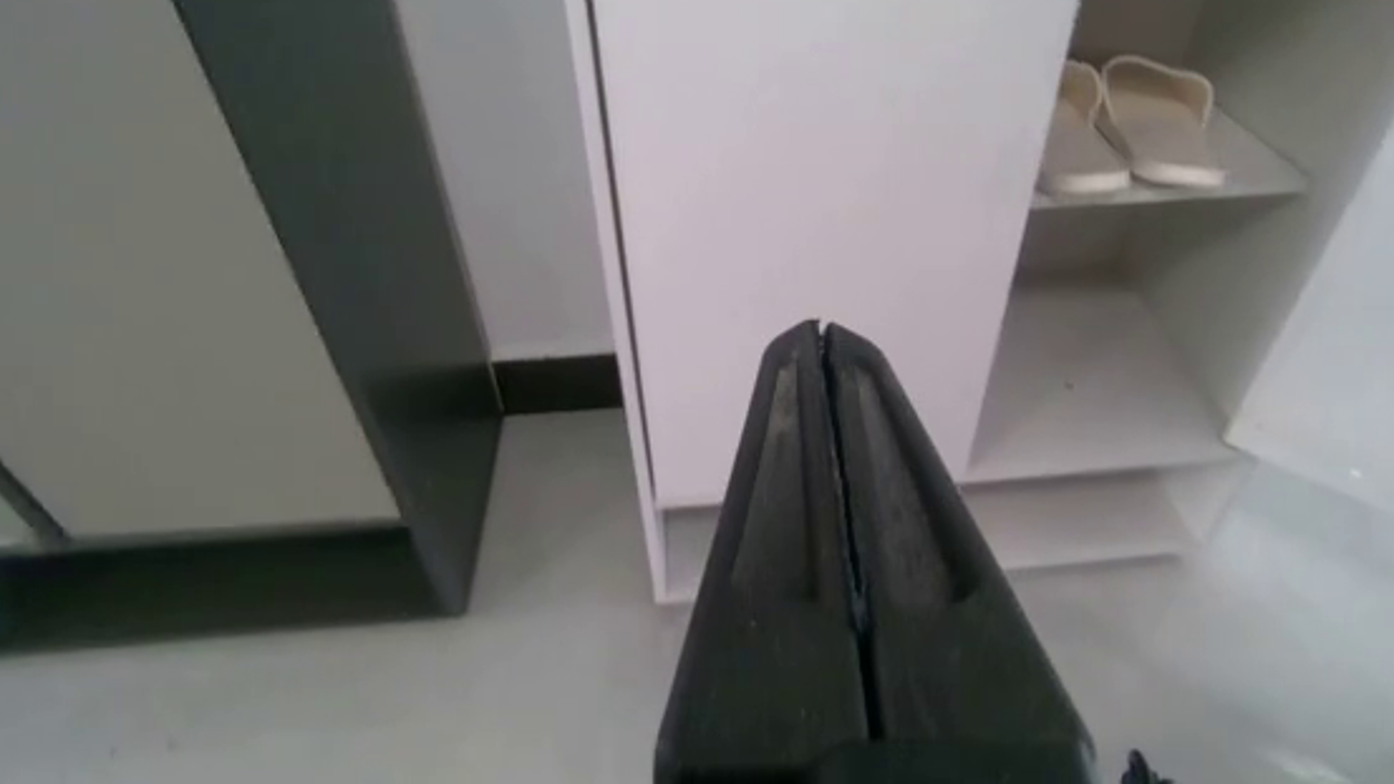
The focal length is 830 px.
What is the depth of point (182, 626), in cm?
74.4
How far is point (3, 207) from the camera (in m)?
0.453
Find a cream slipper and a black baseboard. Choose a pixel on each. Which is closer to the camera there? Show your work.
Cream slipper: pixel (1153, 119), depth ≈ 65.4 cm
Black baseboard: pixel (560, 384), depth ≈ 94.5 cm
Comparison: 65.4 < 94.5
Closer: cream slipper
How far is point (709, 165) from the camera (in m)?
0.477
